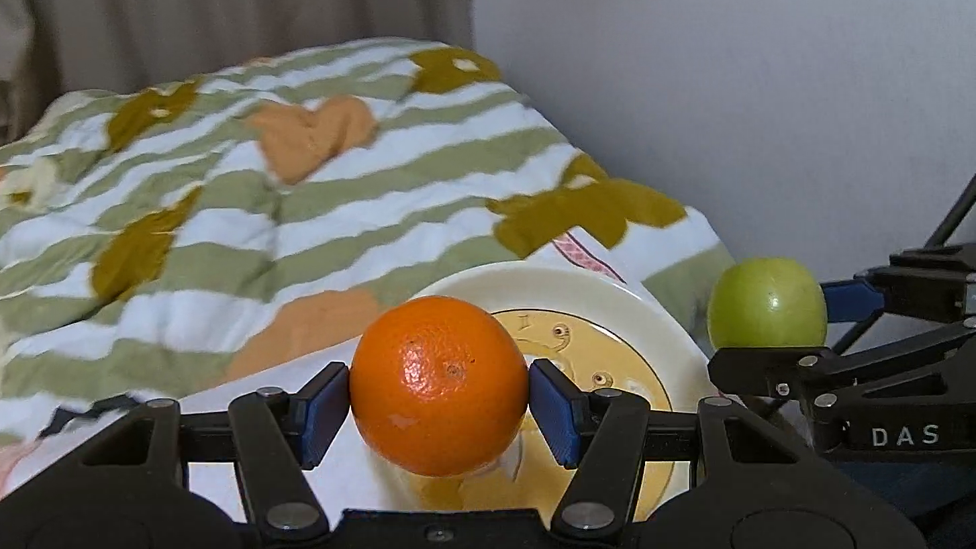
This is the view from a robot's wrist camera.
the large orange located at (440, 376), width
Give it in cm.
Approximately 5.0cm
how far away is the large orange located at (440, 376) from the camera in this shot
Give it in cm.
Approximately 12.8cm
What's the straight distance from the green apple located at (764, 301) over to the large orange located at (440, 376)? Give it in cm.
Approximately 12.8cm
